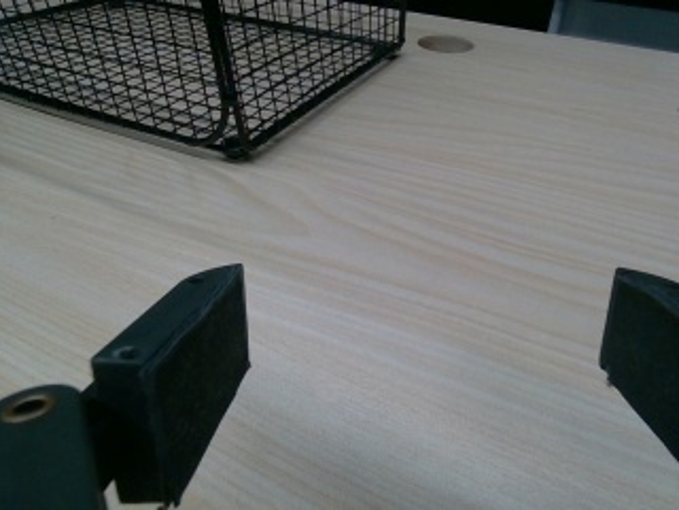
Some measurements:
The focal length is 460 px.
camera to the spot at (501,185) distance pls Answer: 22.6 cm.
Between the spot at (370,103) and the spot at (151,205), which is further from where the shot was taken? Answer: The spot at (370,103).
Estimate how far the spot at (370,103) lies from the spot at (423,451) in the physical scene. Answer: 23.4 cm.
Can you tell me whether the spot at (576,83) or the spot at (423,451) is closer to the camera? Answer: The spot at (423,451).
